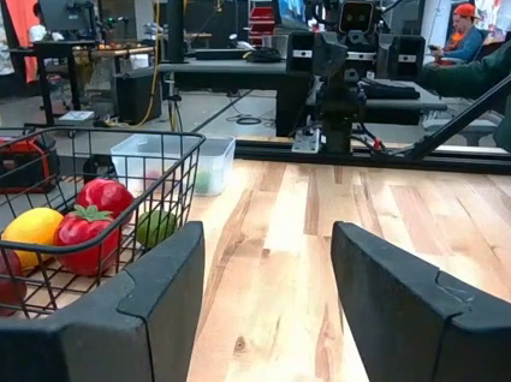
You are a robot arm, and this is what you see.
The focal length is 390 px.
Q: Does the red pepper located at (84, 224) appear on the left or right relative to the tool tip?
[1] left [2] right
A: 1
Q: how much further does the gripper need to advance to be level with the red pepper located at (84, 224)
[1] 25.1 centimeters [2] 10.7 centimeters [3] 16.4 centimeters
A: 1
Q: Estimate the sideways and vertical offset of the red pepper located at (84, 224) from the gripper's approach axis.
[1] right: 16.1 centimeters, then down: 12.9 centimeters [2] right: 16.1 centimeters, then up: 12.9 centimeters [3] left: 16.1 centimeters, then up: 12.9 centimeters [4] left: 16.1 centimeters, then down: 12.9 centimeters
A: 4
